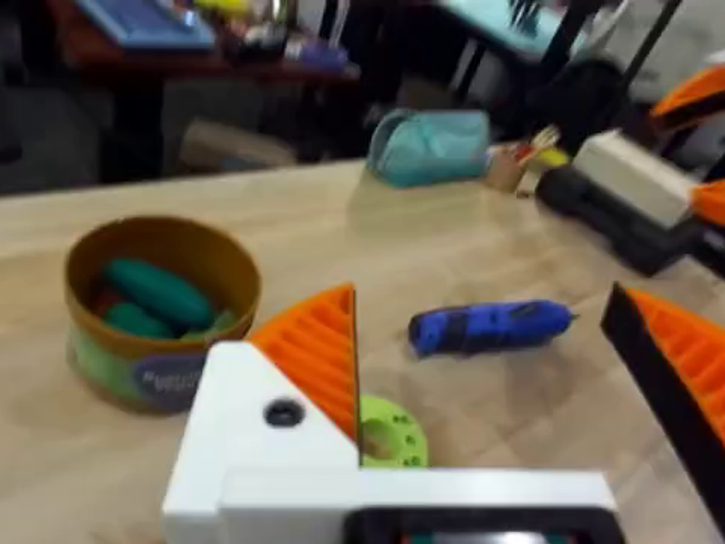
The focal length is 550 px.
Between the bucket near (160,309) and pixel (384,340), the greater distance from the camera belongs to pixel (384,340).
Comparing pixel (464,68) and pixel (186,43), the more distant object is pixel (464,68).
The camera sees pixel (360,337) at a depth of fifty-four centimetres.
